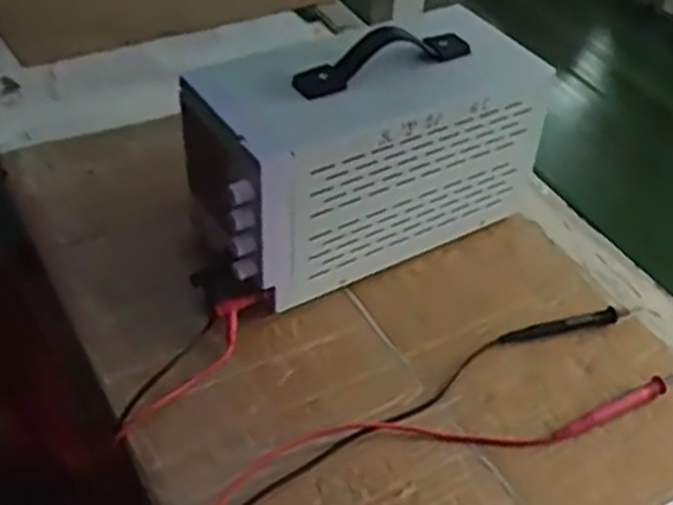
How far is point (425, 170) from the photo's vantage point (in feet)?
2.137

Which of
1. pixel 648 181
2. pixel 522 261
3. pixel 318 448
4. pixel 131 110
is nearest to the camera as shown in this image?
pixel 318 448

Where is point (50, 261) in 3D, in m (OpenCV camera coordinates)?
(-0.249, 0.008, 0.768)

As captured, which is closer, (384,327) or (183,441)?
(183,441)

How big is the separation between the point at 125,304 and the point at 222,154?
0.151 m

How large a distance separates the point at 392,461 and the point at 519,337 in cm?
15.0

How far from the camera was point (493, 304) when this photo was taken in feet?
2.189

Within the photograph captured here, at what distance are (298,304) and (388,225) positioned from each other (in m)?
0.093

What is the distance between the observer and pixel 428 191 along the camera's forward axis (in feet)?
2.200

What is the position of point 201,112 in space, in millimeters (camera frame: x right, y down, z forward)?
(-98, -102, 634)

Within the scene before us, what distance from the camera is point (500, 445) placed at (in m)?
0.574

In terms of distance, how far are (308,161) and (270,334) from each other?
14.2 cm

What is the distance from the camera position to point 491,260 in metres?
0.696

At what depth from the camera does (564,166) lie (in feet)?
4.917

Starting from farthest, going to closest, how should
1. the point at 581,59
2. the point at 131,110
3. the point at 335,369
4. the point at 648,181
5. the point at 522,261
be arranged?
1. the point at 581,59
2. the point at 648,181
3. the point at 131,110
4. the point at 522,261
5. the point at 335,369

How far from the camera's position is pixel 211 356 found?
0.618 m

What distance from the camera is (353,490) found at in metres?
0.543

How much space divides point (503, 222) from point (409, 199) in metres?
0.124

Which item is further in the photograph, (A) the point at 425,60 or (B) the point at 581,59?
(B) the point at 581,59

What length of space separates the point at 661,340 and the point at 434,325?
0.590 feet

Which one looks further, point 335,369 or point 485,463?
point 335,369

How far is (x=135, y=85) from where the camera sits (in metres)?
0.874

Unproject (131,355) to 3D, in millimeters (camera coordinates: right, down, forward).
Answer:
(-152, 77, 650)
